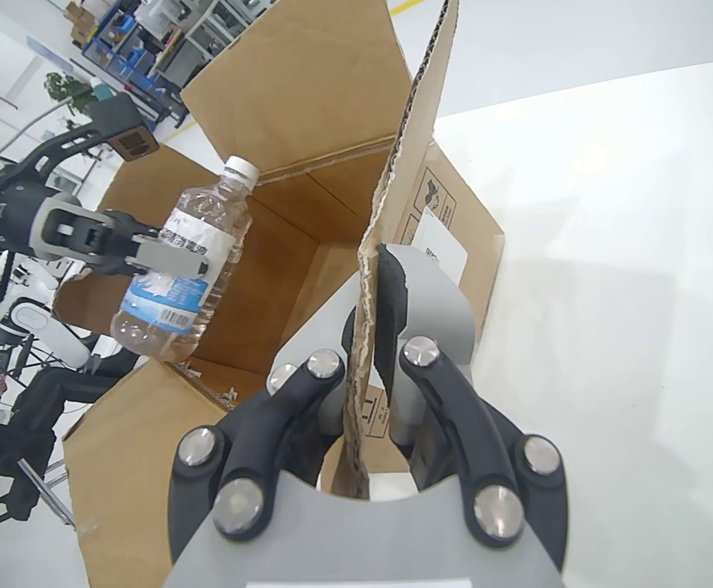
If I drew a straight line from the surface at (353,83) to the bottle at (169,296), how long would it be?
Answer:
212 mm.
Which is further off, the surface at (274,287) or the bottle at (169,296)?
Answer:
The surface at (274,287).
Depth reading at the surface at (466,581)?
Answer:
50 mm.
From this vantage point, how far off is the surface at (575,234)?
Answer:
300 mm.
What's the distance to the surface at (327,131) from the camera position?
Answer:
271 mm.
Work out how far the surface at (353,83) is from the camera's viewpoint.
Answer:
222 mm.
is the surface at (26,497) nearer to camera compared to the surface at (235,361)
Answer:
Nope.
Based on this photo, what's the distance between the surface at (26,497) and the surface at (235,361)?
Answer:
2101 mm.
